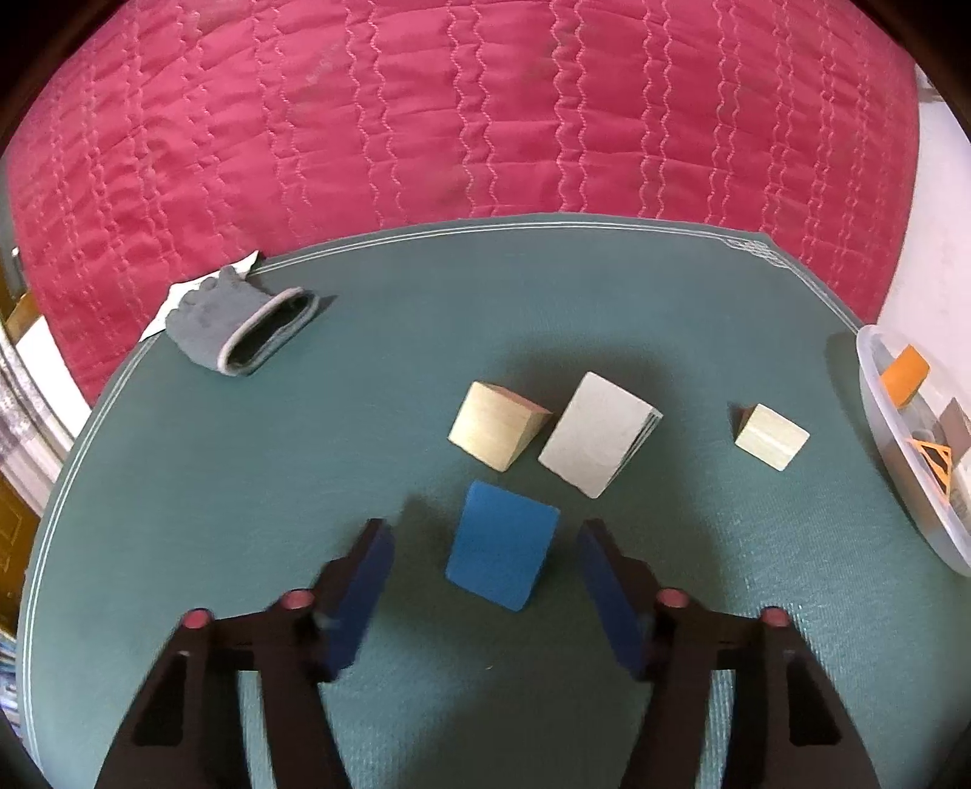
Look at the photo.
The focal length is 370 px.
In a left-right mirrored copy of the photo, which side of the blue block at (504,538) is the grey glove on, left or right?
(a) right (b) left
(a) right
Should the operator aim the camera further left or right to frame the grey glove in the middle?
(a) right (b) left
(b) left
If this scene were split into depth-ordered layers for compositing, would the layer for the grey glove sit above the layer for the blue block at (504,538)?
(a) yes (b) no
(b) no
If objects in the photo were listed from top to bottom, which of the grey glove or the blue block at (504,538) would come earlier?
(a) the blue block (b) the grey glove
(b) the grey glove
